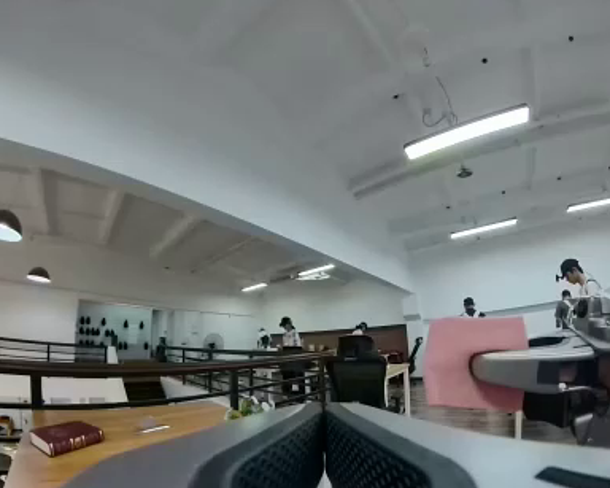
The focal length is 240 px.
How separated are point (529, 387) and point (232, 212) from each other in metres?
2.07

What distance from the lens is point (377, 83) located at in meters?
2.43

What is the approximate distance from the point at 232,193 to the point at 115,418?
1791mm

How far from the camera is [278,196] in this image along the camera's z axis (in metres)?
2.54

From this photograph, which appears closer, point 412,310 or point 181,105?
point 181,105

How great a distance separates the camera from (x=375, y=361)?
158.0 centimetres

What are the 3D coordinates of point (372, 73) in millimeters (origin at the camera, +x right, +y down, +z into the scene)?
(686, -1860, 2334)

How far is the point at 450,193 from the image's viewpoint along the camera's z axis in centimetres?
390.0

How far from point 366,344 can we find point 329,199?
85.20 inches

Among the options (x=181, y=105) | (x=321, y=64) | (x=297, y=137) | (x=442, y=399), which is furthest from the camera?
(x=297, y=137)

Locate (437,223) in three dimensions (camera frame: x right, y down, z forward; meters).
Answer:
(2.725, -0.499, 4.590)

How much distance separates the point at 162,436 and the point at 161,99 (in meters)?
2.31

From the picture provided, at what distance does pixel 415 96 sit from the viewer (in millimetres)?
2491

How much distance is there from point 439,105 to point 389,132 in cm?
71.0

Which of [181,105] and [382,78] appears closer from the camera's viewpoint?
[181,105]

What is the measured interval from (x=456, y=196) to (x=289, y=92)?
3.32m

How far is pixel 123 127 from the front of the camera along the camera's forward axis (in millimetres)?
1448

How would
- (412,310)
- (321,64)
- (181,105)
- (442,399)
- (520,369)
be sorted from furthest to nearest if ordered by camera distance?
(412,310), (321,64), (181,105), (442,399), (520,369)

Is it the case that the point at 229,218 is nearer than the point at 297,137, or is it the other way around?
the point at 229,218

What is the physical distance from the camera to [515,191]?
3.58 metres

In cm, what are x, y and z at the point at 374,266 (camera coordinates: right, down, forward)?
(114.2, 35.2, 385.4)

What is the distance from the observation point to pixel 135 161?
57.89 inches

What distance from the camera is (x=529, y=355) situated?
5.18 inches
